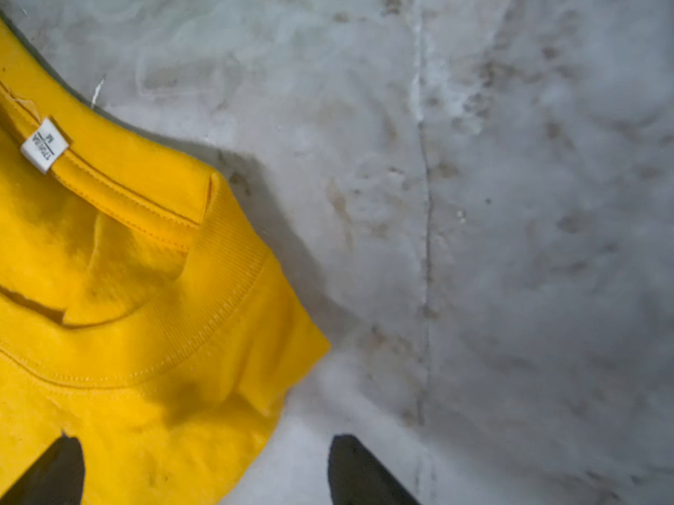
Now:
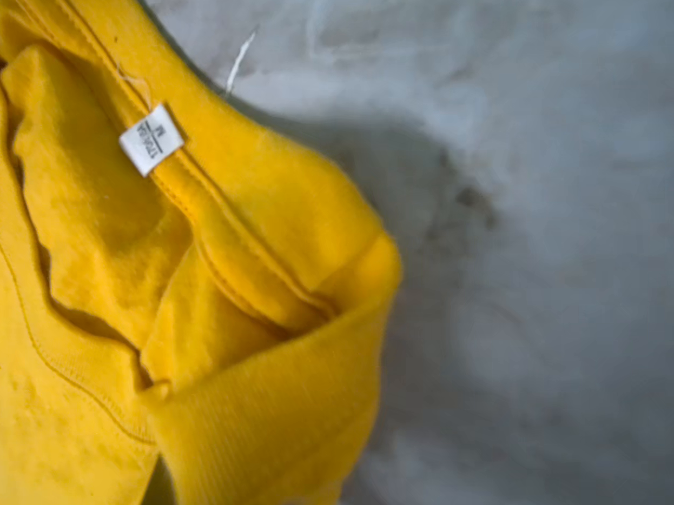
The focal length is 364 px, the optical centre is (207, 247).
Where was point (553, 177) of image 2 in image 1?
[271, 163]
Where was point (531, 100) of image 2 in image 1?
[256, 120]
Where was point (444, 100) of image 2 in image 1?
[216, 121]
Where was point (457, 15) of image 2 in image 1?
[215, 72]
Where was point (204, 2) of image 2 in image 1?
[66, 56]
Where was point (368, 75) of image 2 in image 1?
[174, 107]
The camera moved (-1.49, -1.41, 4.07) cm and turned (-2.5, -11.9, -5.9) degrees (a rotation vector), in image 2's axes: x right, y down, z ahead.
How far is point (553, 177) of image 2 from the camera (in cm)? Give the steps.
Match in image 1: (271, 163)
Lens distortion: small
With the camera's turn undone = (271, 163) rotated by (2.5, 11.9, 5.9) degrees = (364, 152)
Disparity in x = 364 − 553 = -189 px
Pixels from centre = 364 − 207 = 157 px
Depth = (focal length × move right − pixels from centre × move ahead) ÷ disparity = (364 × (-1.49) − 157 × 4.07) ÷ (-189) = (-542.36 − 638.99) ÷ (-189) = -1181.35 ÷ (-189) = 6.3 cm
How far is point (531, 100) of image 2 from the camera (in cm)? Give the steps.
Match in image 1: (256, 120)
Lens distortion: small, but non-square pixels can throw off triangulation
Estimated depth ≈ 6.3 cm
